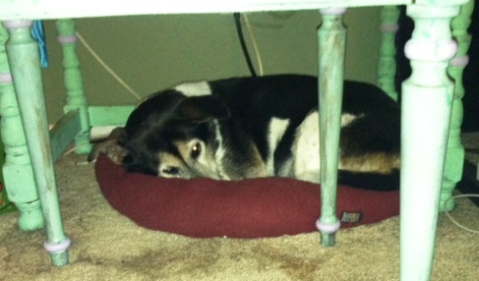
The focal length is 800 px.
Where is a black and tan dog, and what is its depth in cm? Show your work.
Location: (258, 131)
Endpoints: (95, 145), (396, 134)
Apparent size = √((396 − 95)² + (145 − 134)²) = 301 px
Real size ≈ 61.4 cm
Depth = focal length × real size ÷ apparent size = 800 × 61.4 ÷ 301 = 163.2 cm
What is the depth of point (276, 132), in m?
1.68
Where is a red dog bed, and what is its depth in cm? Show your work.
Location: (234, 202)
Endpoints: (101, 191), (396, 214)
Apparent size = √((396 − 101)² + (214 − 191)²) = 296 px
Real size ≈ 54.5 cm
Depth = focal length × real size ÷ apparent size = 800 × 54.5 ÷ 296 = 147.3 cm
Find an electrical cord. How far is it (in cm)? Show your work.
Location: (243, 43)
Endpoints: (234, 13), (253, 76)
Apparent size = √((253 − 234)² + (76 − 13)²) = 66 px
Real size ≈ 15.8 cm
Depth = focal length × real size ÷ apparent size = 800 × 15.8 ÷ 66 = 191.5 cm
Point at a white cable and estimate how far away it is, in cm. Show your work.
Location: (107, 67)
Endpoints: (76, 32), (140, 99)
Apparent size = √((140 − 76)² + (99 − 32)²) = 93 px
Real size ≈ 23.0 cm
Depth = focal length × real size ÷ apparent size = 800 × 23.0 ÷ 93 = 197.8 cm
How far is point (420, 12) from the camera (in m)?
1.15
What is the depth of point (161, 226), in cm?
149.9
